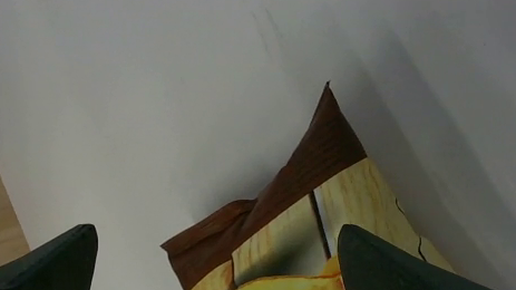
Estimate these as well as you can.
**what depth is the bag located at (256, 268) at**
Roughly 8.8 inches from the viewpoint.

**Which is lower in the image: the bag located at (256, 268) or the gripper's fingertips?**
The bag located at (256, 268) is lower in the image.

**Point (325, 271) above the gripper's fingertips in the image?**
No.

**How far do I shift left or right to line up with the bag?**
Should be 0.8 inches to the right.

